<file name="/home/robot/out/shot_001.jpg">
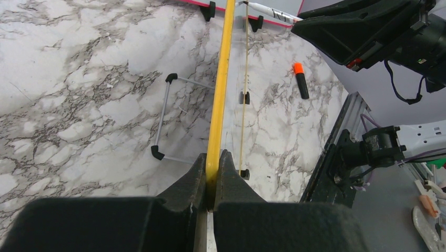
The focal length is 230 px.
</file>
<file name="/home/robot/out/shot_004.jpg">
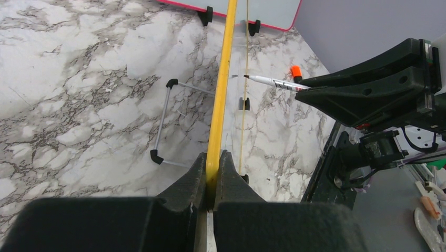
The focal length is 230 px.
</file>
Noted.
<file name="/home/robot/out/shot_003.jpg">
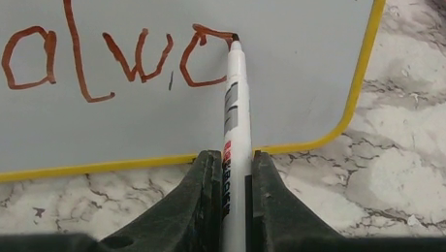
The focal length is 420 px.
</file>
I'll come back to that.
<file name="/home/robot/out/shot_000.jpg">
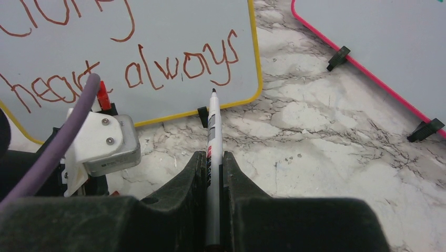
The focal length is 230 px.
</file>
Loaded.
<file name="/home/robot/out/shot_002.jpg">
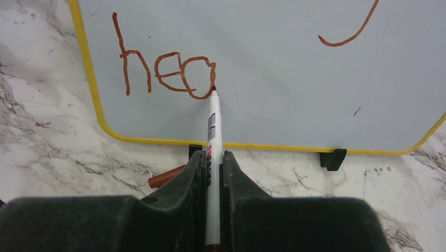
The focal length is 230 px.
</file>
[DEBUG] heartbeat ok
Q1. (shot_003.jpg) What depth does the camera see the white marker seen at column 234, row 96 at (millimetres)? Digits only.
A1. 163

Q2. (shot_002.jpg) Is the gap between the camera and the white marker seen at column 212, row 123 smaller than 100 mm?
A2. no

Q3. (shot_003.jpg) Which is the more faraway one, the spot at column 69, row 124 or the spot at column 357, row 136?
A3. spot at column 357, row 136

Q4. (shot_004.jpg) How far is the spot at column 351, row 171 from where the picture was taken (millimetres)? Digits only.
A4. 604

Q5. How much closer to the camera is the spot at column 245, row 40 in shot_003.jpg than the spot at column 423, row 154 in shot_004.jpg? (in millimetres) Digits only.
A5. 267

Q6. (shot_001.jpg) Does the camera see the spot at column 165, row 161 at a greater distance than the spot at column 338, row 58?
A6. yes

